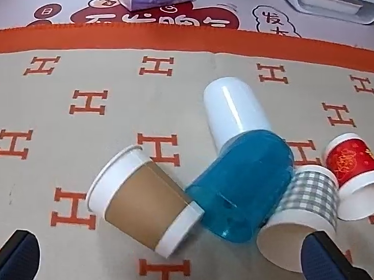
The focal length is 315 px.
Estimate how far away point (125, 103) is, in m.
0.396
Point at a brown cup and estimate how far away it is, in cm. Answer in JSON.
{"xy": [147, 207], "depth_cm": 24.7}
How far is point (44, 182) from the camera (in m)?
0.319
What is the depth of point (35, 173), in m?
0.324
